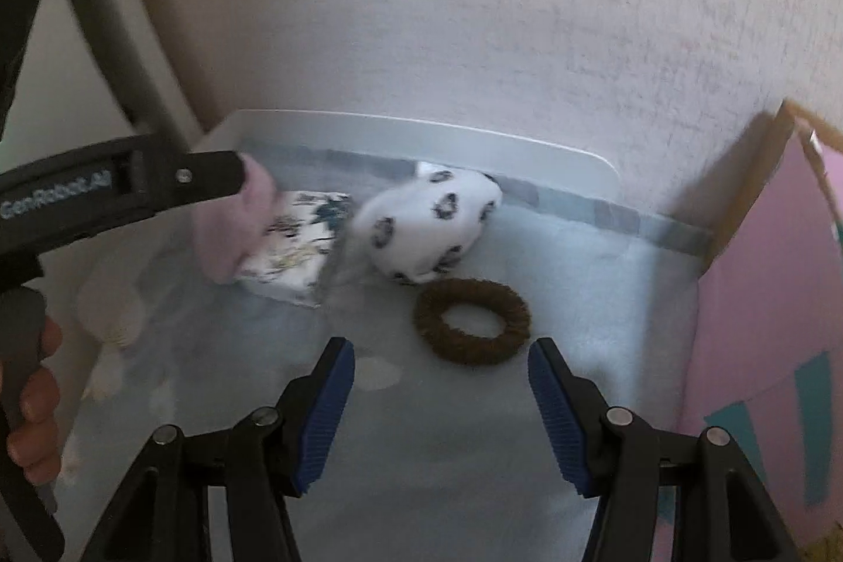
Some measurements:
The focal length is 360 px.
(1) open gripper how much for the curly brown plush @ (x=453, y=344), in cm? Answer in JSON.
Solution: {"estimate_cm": 5.3}
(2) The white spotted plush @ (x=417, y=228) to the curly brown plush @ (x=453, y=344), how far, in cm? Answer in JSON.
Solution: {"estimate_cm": 5.6}
